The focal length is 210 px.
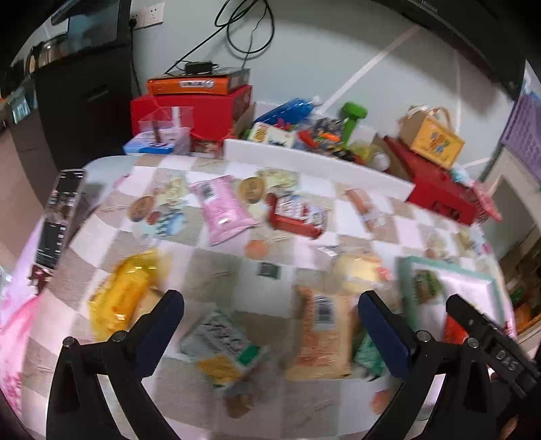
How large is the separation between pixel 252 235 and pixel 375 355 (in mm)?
204

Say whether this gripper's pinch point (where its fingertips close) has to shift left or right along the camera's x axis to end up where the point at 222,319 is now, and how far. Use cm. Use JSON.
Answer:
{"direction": "left", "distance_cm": 4.1}

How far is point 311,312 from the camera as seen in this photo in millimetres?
184

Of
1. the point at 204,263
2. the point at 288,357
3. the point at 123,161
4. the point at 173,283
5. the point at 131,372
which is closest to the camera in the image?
the point at 131,372

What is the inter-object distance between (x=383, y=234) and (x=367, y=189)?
0.112 metres

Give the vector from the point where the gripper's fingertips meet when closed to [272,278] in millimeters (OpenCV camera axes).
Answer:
(3, 17, 102)

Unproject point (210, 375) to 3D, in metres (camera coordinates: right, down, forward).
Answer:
(-0.048, 0.116, 0.136)

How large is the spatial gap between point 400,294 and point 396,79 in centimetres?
61.0

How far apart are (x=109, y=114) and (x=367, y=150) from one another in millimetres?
676

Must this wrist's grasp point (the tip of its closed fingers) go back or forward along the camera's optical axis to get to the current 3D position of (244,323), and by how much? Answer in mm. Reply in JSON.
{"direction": "forward", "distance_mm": 64}

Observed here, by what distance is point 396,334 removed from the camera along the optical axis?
0.067 meters

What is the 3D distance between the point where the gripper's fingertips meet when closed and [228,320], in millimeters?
68

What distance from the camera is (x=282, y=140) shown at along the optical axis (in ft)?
1.470

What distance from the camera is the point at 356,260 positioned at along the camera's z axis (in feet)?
0.692

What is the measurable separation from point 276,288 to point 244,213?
0.096 metres

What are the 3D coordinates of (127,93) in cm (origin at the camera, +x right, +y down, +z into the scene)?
(-39.2, -38.5, 37.5)

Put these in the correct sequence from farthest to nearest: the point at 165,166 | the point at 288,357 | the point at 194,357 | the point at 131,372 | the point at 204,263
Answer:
1. the point at 165,166
2. the point at 204,263
3. the point at 288,357
4. the point at 194,357
5. the point at 131,372

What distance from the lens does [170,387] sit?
138 millimetres

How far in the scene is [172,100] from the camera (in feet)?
1.284

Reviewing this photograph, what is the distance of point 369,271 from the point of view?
0.204m

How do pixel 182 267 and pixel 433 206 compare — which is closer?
pixel 182 267

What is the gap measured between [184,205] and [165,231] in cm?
5.1

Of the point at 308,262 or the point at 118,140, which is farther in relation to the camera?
the point at 118,140

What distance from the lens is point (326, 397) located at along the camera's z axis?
0.152 metres

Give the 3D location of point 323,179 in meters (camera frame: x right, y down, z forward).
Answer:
(0.097, -0.097, 0.357)

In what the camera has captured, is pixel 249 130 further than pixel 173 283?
Yes

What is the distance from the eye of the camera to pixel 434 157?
47.5cm
